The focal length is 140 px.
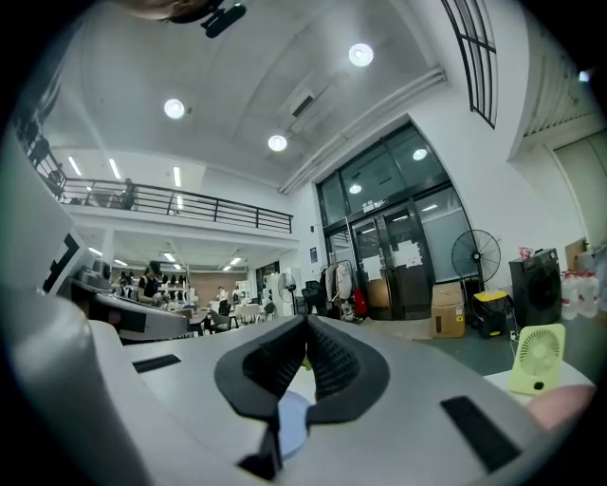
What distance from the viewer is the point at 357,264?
12.699 feet

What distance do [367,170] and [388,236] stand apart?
215.8 centimetres

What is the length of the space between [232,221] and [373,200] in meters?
4.388

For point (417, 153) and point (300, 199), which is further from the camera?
point (300, 199)

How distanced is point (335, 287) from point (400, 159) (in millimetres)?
3846

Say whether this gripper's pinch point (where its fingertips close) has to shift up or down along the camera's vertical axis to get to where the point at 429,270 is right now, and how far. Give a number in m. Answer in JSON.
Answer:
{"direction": "down", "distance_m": 0.477}

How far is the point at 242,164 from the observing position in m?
4.893

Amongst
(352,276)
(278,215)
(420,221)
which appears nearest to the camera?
(420,221)

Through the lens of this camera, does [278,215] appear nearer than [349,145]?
No

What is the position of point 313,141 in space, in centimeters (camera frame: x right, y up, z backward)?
(22.2, 372.8, -456.4)

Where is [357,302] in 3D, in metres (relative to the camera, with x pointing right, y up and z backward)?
(1.213, -1.395, -3.288)

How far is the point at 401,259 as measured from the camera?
3.017 m

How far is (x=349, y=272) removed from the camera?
3736 millimetres

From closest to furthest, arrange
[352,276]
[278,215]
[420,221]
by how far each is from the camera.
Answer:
[420,221]
[352,276]
[278,215]

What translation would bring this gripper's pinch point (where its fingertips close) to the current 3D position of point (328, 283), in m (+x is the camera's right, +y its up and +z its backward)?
(0.577, -0.968, -3.656)

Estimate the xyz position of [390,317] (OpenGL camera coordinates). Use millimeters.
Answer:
(2026, -1769, -3032)

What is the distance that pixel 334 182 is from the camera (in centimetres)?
493.2

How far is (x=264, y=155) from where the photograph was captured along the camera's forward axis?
504.0 centimetres

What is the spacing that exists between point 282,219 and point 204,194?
117.50 inches

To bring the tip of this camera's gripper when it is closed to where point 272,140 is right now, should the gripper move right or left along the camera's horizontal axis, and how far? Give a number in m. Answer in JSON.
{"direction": "left", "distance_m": 1.094}

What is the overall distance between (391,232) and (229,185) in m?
5.456

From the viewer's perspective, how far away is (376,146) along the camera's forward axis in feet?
12.042

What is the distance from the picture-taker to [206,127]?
3.427 metres

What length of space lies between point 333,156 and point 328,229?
8.292 ft

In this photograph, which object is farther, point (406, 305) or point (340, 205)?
point (340, 205)

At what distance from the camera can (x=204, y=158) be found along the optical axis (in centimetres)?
393.9

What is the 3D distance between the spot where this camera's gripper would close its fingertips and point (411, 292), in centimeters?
368.3
